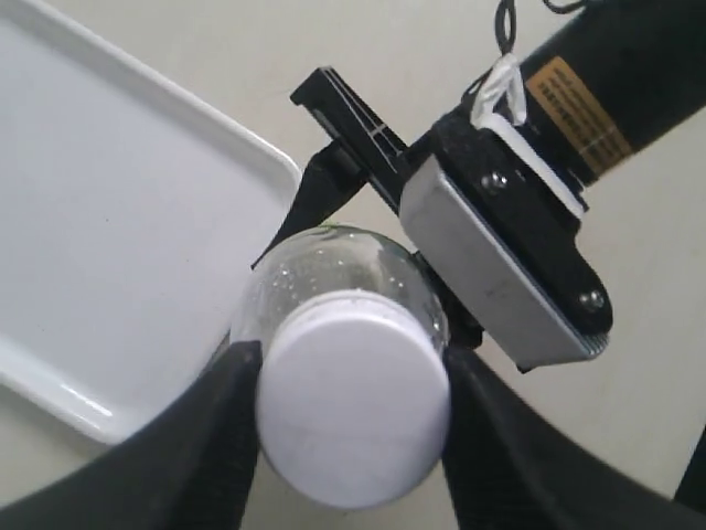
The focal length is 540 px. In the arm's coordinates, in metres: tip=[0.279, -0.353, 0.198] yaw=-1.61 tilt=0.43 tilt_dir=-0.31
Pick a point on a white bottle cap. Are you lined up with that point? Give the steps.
White bottle cap: pixel (354, 409)
Going straight down, the gripper lands at: (310, 310)
Error right in the image ≈ -0.003 m
Error up in the image ≈ 0.000 m
Image right, in the arm's axes = (cos(yaw), sin(yaw)) = (cos(-1.61), sin(-1.61)) = (-0.039, -0.999)
Image up, in the arm's axes = (-sin(yaw), cos(yaw)) = (0.999, -0.039)
Move = error right * image right + error up * image up = -0.003 * (-0.039, -0.999) + 0.000 * (0.999, -0.039) = (0.000, 0.003) m
Target = tip + move = (0.279, -0.353) + (0.000, 0.003) = (0.279, -0.350) m
Length of the move = sqrt(0.000^2 + 0.003^2) = 0.003 m
Lined up (within 0.02 m)? 0.003 < 0.02, so yes
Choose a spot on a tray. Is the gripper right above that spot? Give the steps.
Tray: pixel (110, 222)
Going straight down, the gripper lands at: (310, 310)
Error right in the image ≈ -0.119 m
Error up in the image ≈ 0.052 m
Image right, in the arm's axes = (cos(yaw), sin(yaw)) = (cos(-1.61), sin(-1.61)) = (-0.039, -0.999)
Image up, in the arm's axes = (-sin(yaw), cos(yaw)) = (0.999, -0.039)
Move = error right * image right + error up * image up = -0.119 * (-0.039, -0.999) + 0.052 * (0.999, -0.039) = (0.057, 0.117) m
Target = tip + move = (0.279, -0.353) + (0.057, 0.117) = (0.336, -0.236) m
Length of the move = sqrt(0.057^2 + 0.117^2) = 0.130 m
Lined up (within 0.02 m)? 0.130 >= 0.02, so no
